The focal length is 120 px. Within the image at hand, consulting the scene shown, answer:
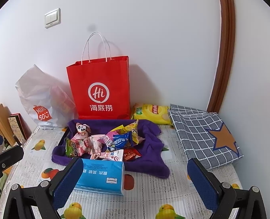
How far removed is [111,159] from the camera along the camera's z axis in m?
0.326

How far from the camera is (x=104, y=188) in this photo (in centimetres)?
23.7

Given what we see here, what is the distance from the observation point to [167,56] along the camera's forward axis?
19.39 inches

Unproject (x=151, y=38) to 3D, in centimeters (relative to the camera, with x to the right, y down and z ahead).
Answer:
(6.9, -30.0, 45.2)

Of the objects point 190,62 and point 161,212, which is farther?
point 190,62

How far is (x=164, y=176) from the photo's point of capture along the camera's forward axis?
31.0 centimetres

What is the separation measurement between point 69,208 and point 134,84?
0.539 meters

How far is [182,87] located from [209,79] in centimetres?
16.3

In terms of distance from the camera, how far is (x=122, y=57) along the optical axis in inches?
18.25

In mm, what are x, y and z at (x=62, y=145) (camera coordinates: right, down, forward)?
(-267, 124, 380)

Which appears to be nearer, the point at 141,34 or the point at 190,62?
the point at 141,34

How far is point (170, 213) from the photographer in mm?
214

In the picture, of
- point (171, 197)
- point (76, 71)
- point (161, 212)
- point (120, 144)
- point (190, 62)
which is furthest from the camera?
point (190, 62)

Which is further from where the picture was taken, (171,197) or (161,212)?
(171,197)

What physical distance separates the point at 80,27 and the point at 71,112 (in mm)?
385

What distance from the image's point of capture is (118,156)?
326 mm

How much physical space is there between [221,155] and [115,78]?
46.3 centimetres

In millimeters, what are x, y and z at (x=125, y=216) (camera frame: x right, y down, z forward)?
(-23, 258, 216)

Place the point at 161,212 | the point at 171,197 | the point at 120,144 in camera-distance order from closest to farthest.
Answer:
the point at 161,212, the point at 171,197, the point at 120,144

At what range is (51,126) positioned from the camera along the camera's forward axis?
486 mm

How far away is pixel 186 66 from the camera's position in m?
0.516

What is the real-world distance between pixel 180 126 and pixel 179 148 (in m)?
0.080

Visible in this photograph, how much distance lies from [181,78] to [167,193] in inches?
19.12
